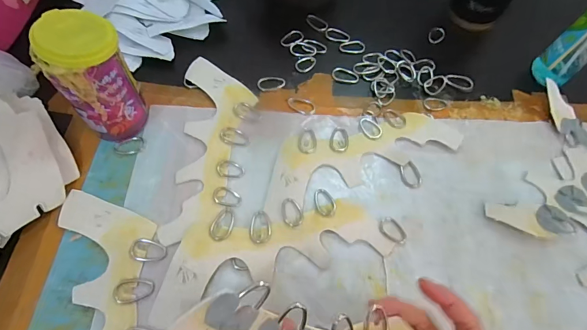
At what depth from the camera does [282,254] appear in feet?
1.13

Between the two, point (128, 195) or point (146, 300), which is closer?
point (146, 300)

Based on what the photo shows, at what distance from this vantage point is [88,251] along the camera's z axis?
33.4 centimetres

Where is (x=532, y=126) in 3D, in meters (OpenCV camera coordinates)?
(0.272, -0.045, 0.425)

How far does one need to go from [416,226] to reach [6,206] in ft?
1.28

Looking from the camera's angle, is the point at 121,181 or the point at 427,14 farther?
the point at 427,14

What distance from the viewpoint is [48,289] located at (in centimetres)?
31.9

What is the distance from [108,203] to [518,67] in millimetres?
545

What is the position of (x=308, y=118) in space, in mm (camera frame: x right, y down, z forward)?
(17, -53, 414)

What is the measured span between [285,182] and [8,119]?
27.9cm

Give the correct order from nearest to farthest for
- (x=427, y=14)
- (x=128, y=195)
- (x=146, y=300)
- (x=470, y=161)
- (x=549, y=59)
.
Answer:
(x=146, y=300) → (x=128, y=195) → (x=470, y=161) → (x=549, y=59) → (x=427, y=14)

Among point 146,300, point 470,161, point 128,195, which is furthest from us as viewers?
point 470,161

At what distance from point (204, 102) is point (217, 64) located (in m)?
0.07

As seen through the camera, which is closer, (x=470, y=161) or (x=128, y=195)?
(x=128, y=195)

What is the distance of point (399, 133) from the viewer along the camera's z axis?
1.340ft

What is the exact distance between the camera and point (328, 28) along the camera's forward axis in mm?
477

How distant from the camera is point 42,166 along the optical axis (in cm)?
33.9

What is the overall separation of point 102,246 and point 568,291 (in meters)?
0.44

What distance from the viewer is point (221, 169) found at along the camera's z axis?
14.82 inches

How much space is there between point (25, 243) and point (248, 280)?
21.7 cm

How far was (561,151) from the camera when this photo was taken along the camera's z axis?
41.4 cm

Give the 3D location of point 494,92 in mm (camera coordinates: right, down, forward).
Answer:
(290, -106, 535)

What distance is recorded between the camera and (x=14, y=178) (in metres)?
0.33
